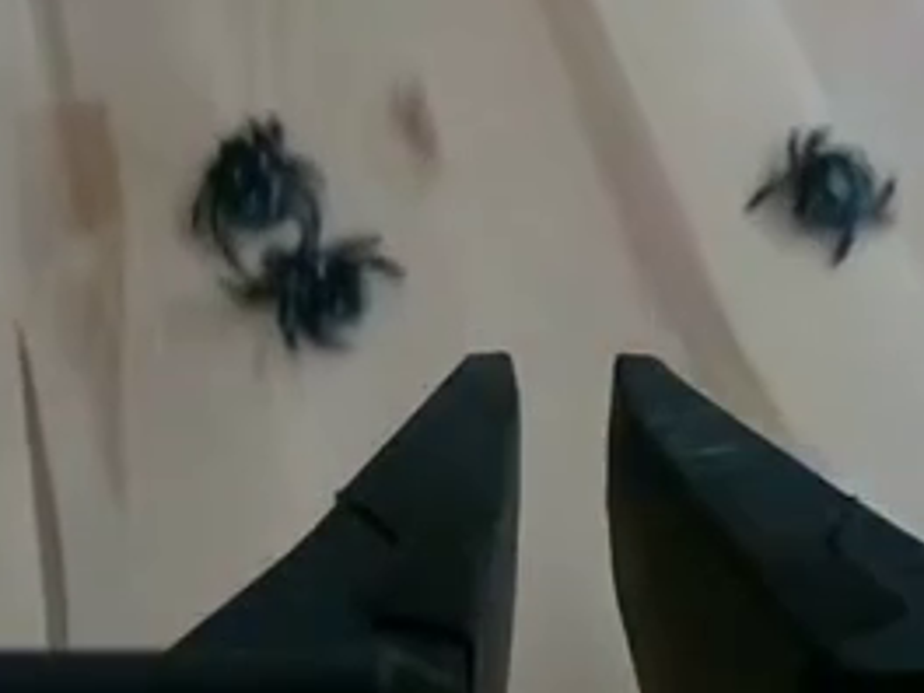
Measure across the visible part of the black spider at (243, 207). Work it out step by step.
True size: about 2.5 cm
Edge pixels: (208, 236), (307, 158)
Size in the image = sqrt((307 - 208)^2 + (236 - 158)^2) = 126 px
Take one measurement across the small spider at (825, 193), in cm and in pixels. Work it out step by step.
True size: about 2.2 cm
Edge pixels: (784, 166), (875, 226)
Size in the image = sqrt((875 - 784)^2 + (226 - 166)^2) = 109 px
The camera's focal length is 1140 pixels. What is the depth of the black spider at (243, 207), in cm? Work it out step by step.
Depth = focal length * true size / size in the image = 1140 * 2.5 / 126 = 22.6 cm
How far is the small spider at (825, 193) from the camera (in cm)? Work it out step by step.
Depth = focal length * true size / size in the image = 1140 * 2.2 / 109 = 23.0 cm
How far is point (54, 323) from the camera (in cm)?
21.0
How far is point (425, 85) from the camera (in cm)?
24.4
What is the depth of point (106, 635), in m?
0.183
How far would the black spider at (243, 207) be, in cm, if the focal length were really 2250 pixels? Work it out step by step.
Depth = focal length * true size / size in the image = 2250 * 2.5 / 126 = 44.6 cm
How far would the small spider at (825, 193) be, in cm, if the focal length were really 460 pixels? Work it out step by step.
Depth = focal length * true size / size in the image = 460 * 2.2 / 109 = 9.3 cm
